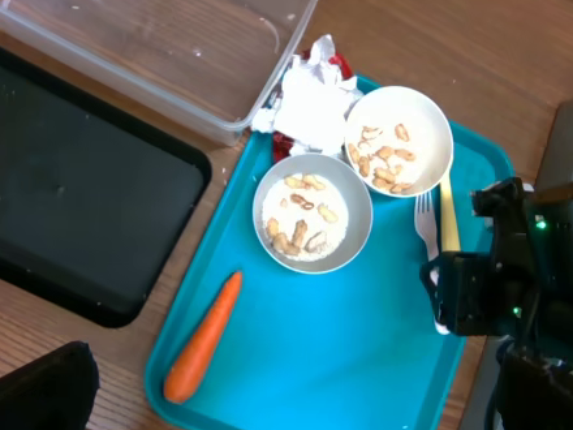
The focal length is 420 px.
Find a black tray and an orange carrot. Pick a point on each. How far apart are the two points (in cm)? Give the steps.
Black tray: at (38, 184), depth ≈ 42.0 cm
Orange carrot: at (188, 370), depth ≈ 39.9 cm
Offset across the image ≈ 23.6 cm
Depth offset = 42.0 − 39.9 = 2.1 cm
Straight-line distance = √(offset across the image² + depth offset²) = √(23.6² + 2.1²) = 23.7 cm
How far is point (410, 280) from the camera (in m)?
0.474
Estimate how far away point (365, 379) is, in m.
0.452
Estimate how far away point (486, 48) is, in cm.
53.4
